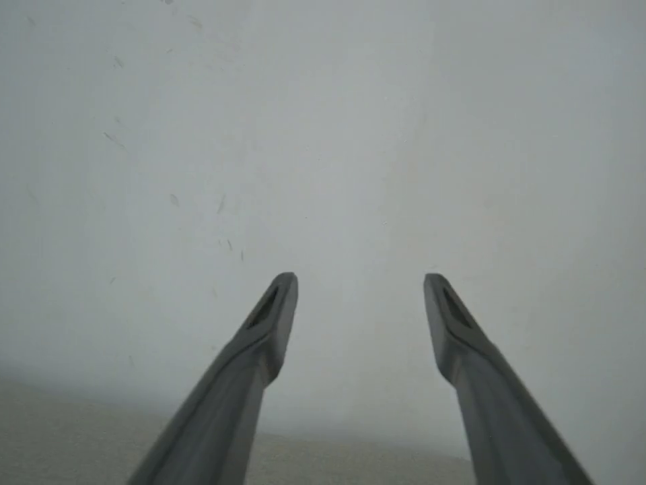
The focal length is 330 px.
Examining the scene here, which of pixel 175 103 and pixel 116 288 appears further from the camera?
pixel 116 288

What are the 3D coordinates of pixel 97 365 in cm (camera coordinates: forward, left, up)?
(50.5, 32.1, -17.6)

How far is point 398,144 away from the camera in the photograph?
0.40m

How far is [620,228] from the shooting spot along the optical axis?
1.312 feet

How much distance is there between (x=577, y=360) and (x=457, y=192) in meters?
0.32

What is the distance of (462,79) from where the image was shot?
38.1 cm

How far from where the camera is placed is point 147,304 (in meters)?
0.47

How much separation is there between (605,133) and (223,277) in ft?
1.75

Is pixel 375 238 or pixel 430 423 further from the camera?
pixel 430 423

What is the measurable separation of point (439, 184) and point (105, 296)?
467mm

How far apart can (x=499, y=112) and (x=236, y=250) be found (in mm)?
376

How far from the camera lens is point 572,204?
399 mm

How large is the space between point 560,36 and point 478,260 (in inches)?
11.58

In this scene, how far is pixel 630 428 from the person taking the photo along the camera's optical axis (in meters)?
0.46

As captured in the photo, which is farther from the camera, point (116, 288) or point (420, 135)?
point (116, 288)

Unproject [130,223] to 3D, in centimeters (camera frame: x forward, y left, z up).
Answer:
(44.5, 24.1, 2.4)

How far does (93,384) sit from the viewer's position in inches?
20.28

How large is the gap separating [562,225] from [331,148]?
32.3 cm

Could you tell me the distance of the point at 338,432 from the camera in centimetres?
50.3

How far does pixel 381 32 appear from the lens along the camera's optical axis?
378 millimetres

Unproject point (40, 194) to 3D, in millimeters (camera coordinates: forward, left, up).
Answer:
(445, 353, 60)
